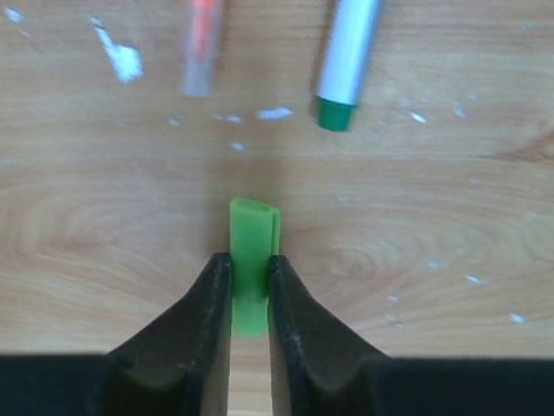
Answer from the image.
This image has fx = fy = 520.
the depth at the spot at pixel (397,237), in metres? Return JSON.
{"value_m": 0.15}
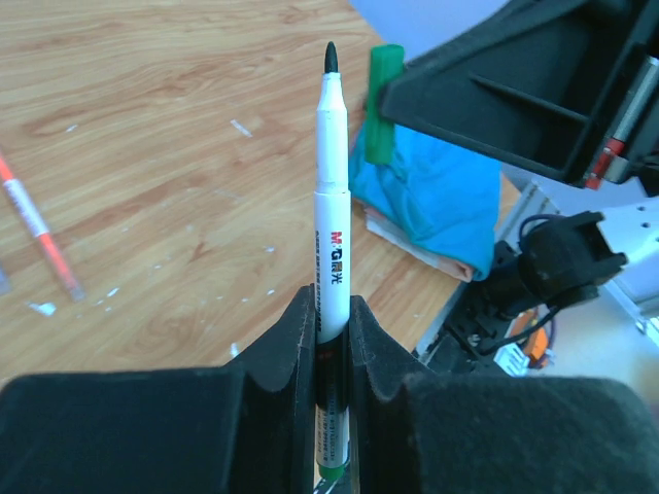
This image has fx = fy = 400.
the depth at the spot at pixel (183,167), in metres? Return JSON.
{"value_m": 0.37}
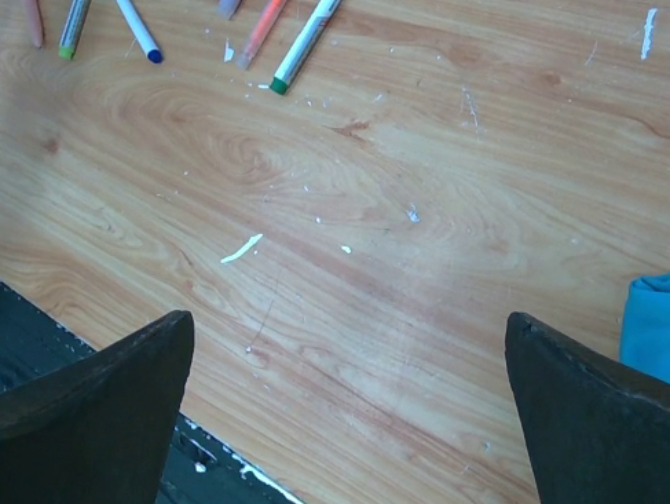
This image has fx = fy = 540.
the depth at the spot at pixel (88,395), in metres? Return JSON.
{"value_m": 0.09}
